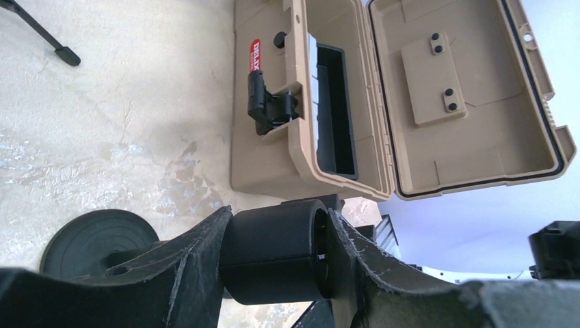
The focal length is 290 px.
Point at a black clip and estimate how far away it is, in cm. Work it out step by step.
Position in the image: (280, 112)
Opposite edges: (253, 71), (281, 124)
Span in pixels = √((281 - 253)² + (124 - 71)²) = 60 px
Physical span ≈ 7.3 cm
Distance from the camera = focal length × physical span / span in pixels = 290 × 7.3 / 60 = 35.3 cm
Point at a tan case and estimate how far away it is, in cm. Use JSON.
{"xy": [433, 152], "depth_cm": 52.4}
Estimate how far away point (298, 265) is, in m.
0.11
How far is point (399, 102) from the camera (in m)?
0.57
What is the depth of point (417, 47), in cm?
56.2
